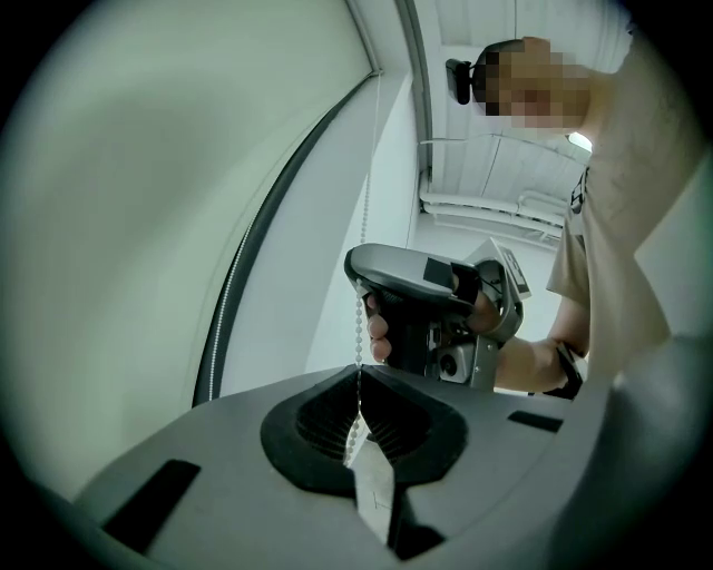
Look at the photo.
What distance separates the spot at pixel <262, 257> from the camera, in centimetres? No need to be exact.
~38 centimeters

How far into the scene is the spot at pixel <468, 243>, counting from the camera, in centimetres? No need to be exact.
~165 centimeters

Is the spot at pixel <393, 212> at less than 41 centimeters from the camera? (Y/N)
N

